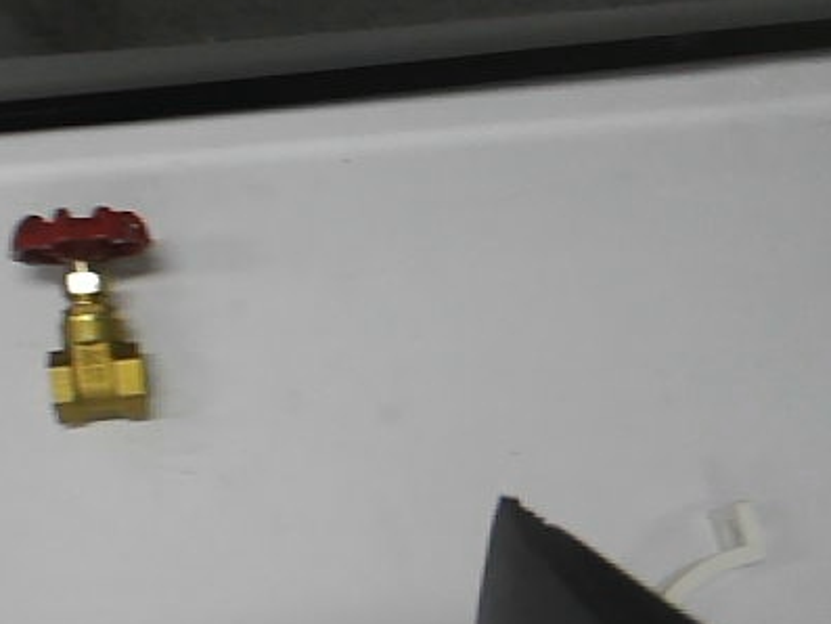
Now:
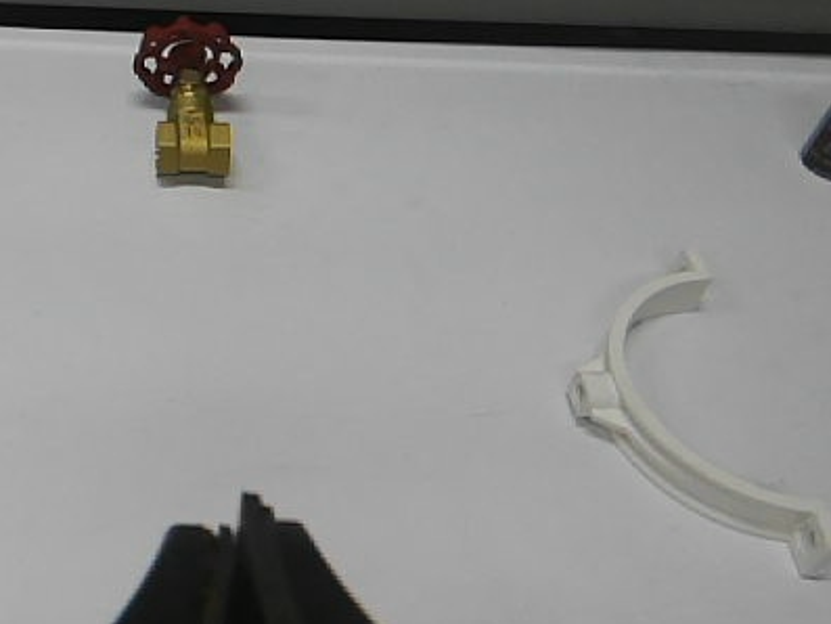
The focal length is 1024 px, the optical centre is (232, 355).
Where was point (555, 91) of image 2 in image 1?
[584, 174]
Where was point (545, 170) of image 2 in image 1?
[562, 332]
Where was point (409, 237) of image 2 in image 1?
[380, 479]
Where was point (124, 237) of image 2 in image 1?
[21, 527]
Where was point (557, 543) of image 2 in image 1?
out of view
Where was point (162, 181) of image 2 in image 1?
[65, 418]
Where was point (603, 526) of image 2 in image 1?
out of view
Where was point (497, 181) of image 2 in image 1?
[497, 359]
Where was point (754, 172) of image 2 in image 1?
out of view
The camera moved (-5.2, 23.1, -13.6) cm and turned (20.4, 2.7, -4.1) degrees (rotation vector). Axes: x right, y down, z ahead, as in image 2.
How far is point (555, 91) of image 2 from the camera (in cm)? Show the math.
In image 1: (584, 174)
Lens distortion: small
With the camera's turn undone = (584, 174) rotated by (-20.4, -2.7, 4.1) degrees = (531, 566)
Shift in y = 566 − 91 = 475 px
Pixels from centre = 566 − 355 = 211 px
Depth = (focal length × move down − pixels from centre × move ahead) ÷ shift = (1024 × 23.1 − 211 × (-13.6)) ÷ 475 = (23654.4 − (-2869.6)) ÷ 475 = 26524 ÷ 475 = 55.8 cm
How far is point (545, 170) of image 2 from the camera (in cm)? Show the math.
In image 1: (562, 332)
Lens distortion: small
With the camera's turn undone = (562, 332) rotated by (-20.4, -2.7, 4.1) degrees = (515, 731)
Shift in y = 731 − 170 = 561 px
Pixels from centre = 731 − 355 = 376 px
Depth = (focal length × move down − pixels from centre × move ahead) ÷ shift = (1024 × 23.1 − 376 × (-13.6)) ÷ 561 = (23654.4 − (-5113.6)) ÷ 561 = 28768 ÷ 561 = 51.3 cm
